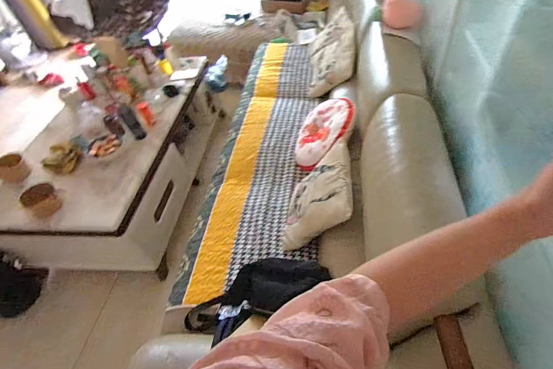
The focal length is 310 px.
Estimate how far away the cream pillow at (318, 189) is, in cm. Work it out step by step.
Opposite edges: (344, 139), (284, 250)
Physical size ~ 49.8 cm
Apparent size = sqrt((344 - 284)**2 + (250 - 139)**2) = 126 px
Depth = focal length * physical size / apparent size = 310 * 49.8 / 126 = 122.5 cm
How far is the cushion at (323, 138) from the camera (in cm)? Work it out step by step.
Opposite edges: (352, 102), (295, 161)
Physical size ~ 37.9 cm
Apparent size = sqrt((352 - 295)**2 + (161 - 102)**2) = 82 px
Depth = focal length * physical size / apparent size = 310 * 37.9 / 82 = 143.3 cm
